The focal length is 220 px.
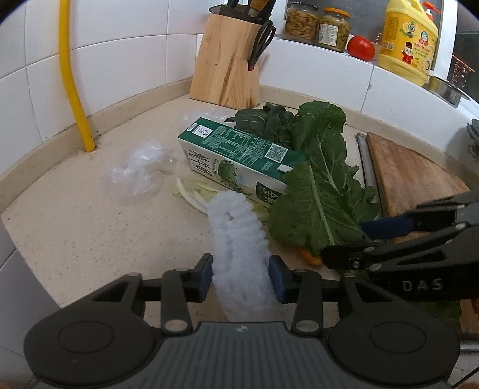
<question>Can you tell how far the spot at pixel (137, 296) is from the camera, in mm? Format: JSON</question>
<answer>{"estimate_mm": 77}</answer>
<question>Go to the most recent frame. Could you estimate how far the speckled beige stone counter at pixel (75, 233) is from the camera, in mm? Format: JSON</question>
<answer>{"estimate_mm": 178}</answer>
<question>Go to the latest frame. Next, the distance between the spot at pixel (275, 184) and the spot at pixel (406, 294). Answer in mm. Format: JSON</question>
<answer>{"estimate_mm": 137}</answer>
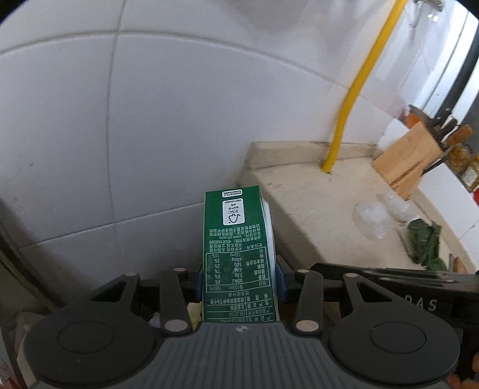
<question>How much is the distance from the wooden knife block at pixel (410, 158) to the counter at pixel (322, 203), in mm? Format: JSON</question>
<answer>{"estimate_mm": 384}</answer>
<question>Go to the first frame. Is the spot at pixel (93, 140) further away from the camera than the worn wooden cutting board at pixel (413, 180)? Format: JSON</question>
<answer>{"estimate": true}</answer>
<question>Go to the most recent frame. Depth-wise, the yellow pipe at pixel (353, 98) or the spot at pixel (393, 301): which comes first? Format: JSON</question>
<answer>{"estimate": "spot at pixel (393, 301)"}</answer>
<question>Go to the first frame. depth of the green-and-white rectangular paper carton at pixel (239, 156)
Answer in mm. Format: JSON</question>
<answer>{"estimate_mm": 203}</answer>
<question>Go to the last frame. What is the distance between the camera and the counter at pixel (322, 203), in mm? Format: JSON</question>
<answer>{"estimate_mm": 350}</answer>
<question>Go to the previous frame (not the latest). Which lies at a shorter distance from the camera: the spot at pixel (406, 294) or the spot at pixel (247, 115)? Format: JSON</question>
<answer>{"estimate": "spot at pixel (406, 294)"}</answer>
